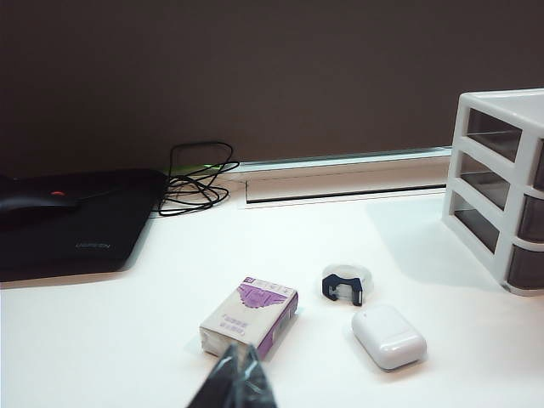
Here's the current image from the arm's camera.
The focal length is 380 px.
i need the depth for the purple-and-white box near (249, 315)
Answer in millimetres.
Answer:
313 mm
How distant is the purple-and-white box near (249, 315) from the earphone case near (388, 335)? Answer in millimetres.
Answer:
110 mm
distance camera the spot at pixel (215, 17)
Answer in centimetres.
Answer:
57.1 cm
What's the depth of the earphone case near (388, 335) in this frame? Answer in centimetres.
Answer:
29.7 cm
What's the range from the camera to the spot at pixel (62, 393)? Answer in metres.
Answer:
0.289 m
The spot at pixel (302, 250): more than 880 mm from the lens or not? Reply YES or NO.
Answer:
NO
